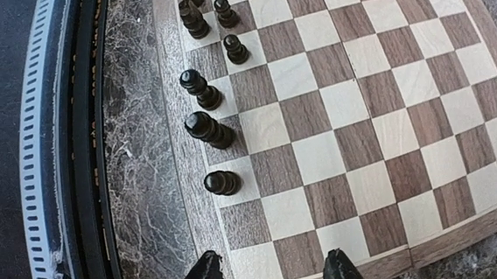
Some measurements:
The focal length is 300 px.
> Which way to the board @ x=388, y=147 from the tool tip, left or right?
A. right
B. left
A.
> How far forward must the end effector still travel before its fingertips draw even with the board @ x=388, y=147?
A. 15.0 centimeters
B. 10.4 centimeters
B.
